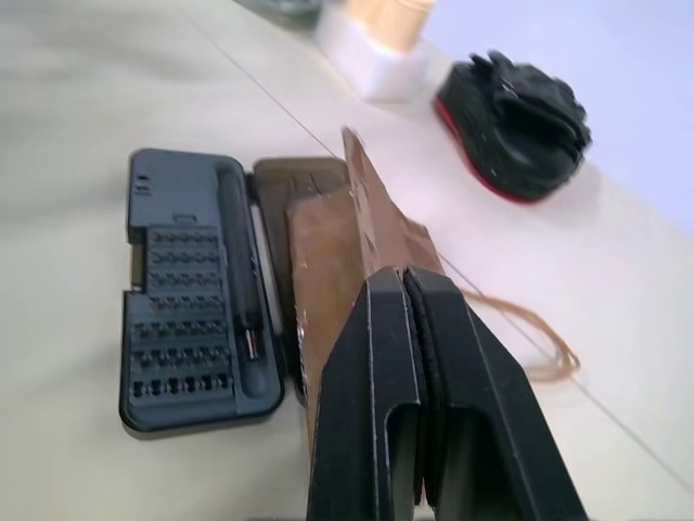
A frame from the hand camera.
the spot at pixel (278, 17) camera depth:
50.9 cm
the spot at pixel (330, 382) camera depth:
6.3 cm
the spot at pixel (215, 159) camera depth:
33.2 cm
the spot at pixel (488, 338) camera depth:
6.8 cm
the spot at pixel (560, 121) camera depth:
43.7 cm
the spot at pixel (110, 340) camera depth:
23.0 cm
